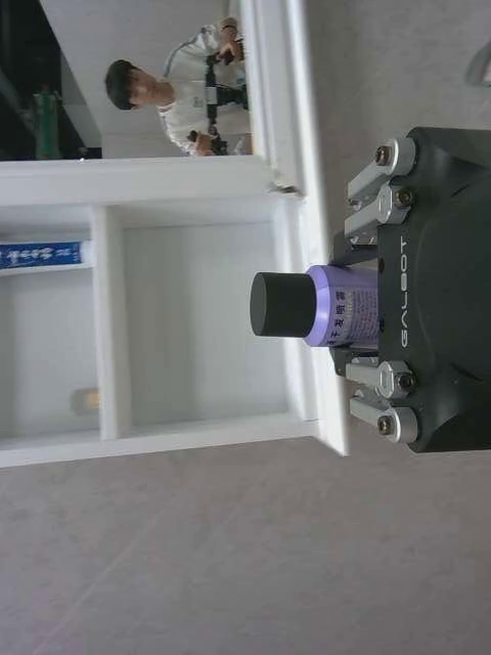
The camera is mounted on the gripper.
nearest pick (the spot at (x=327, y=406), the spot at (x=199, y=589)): The spot at (x=327, y=406).
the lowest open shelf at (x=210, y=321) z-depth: 53 centimetres.
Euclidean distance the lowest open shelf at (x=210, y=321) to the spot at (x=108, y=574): 34 centimetres.
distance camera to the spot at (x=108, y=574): 49 centimetres.
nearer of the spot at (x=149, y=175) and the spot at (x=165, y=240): The spot at (x=149, y=175).
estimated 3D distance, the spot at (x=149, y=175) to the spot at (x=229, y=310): 19 centimetres.
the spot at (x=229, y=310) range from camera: 53 centimetres.
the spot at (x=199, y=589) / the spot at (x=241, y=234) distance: 46 centimetres.
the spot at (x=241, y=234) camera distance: 54 centimetres.
